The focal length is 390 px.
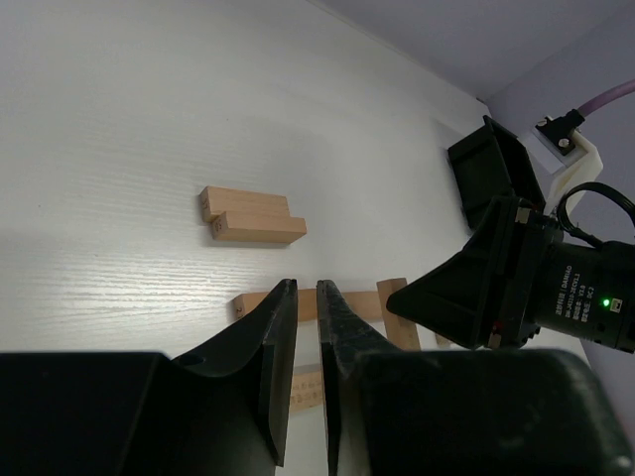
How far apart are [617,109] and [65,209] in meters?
0.839

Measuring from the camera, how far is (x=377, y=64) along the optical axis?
59.0 cm

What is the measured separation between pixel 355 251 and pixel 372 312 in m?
0.069

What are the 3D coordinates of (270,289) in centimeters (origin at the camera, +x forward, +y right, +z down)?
(31.5, -4.1, 3.7)

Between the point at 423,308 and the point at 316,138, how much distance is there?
231 mm

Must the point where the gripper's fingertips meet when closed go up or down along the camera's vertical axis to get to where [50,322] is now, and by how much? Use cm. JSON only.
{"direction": "down", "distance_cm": 2.8}

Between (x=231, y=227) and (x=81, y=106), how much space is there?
0.135 m

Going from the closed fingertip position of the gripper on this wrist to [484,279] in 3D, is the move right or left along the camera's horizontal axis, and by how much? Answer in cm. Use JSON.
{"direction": "right", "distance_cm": 11.0}

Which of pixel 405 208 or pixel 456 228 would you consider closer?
pixel 405 208

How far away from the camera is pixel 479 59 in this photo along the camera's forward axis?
738mm

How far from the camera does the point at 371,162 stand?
47.9cm

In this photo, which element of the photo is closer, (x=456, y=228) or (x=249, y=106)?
(x=249, y=106)

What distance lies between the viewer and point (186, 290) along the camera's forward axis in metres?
0.271

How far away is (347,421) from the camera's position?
0.163 ft

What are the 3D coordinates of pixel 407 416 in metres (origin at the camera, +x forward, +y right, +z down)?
(0.030, 0.007, 0.013)

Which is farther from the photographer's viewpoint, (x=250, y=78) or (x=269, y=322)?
(x=250, y=78)

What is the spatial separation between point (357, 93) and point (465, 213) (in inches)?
9.42

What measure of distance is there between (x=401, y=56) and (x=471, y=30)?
5.17 inches

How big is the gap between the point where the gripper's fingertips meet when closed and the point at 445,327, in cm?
15.8

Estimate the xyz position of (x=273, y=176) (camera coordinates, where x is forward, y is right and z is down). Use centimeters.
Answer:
(36.5, -4.4, -6.3)

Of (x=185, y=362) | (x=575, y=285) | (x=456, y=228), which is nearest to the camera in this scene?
(x=185, y=362)

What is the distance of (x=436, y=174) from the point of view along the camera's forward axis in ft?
1.892

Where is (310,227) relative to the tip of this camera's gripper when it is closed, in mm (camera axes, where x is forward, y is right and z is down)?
(221, -4, -31)

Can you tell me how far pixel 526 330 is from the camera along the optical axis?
0.802 feet

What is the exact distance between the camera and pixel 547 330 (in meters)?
0.616

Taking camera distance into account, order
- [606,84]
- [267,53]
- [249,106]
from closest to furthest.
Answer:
[249,106], [267,53], [606,84]

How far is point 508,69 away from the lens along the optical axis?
784 mm
